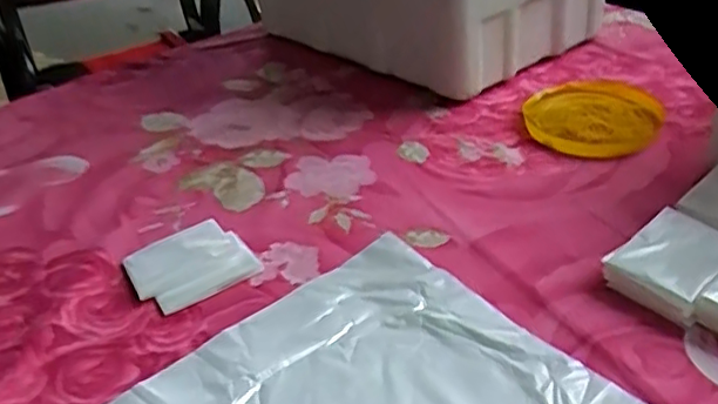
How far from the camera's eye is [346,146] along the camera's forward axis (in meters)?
0.689

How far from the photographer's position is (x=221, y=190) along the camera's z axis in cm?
66.5

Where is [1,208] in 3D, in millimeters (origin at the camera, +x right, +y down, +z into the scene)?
(-344, 6, 665)

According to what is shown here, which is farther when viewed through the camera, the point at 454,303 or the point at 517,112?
the point at 517,112

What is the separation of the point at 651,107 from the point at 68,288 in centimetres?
56.1

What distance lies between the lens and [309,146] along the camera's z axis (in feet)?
2.259

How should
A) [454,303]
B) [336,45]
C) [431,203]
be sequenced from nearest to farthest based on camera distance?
[454,303]
[431,203]
[336,45]

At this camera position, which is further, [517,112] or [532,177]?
[517,112]

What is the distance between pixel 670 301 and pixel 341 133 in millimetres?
365

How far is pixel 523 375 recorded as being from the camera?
0.434 m

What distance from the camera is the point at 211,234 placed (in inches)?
22.96

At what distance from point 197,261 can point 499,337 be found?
0.814 ft

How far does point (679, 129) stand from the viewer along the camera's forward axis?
648 mm

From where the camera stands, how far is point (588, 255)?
1.717 feet

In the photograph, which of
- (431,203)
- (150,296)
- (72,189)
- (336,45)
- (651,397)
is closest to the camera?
(651,397)

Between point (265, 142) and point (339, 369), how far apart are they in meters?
0.322

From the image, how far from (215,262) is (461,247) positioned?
0.198 meters

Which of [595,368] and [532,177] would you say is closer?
[595,368]

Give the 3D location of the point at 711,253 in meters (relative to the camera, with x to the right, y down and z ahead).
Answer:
(0.243, 0.035, 0.476)

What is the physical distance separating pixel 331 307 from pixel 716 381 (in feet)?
0.830

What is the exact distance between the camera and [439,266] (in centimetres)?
53.2

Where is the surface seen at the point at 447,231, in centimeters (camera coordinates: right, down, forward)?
(7.3, 2.5, 56.8)

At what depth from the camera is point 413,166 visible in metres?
0.654
